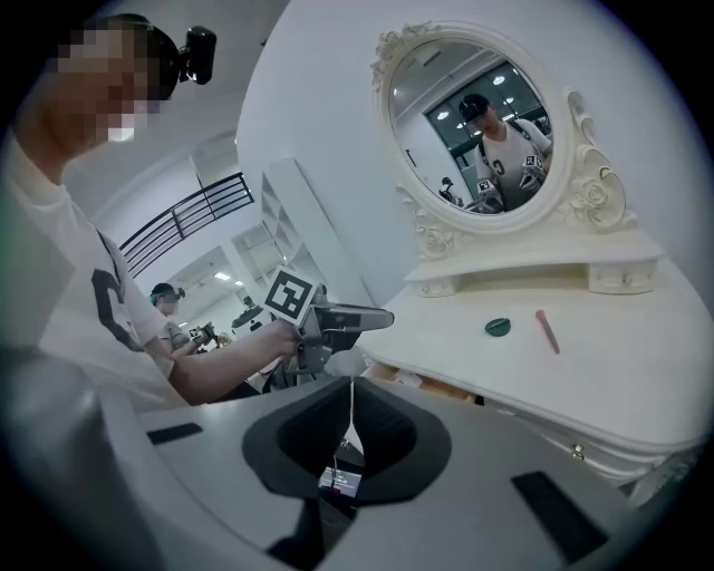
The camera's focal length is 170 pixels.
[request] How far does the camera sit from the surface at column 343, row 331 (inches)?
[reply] About 9.6in.
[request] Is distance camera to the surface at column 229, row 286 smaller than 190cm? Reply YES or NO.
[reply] NO.
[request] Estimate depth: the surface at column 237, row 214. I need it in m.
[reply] About 2.576m.
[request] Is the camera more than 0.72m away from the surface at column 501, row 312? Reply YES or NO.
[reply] NO.
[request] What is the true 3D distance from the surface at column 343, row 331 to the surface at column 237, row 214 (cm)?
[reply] About 350.3cm.
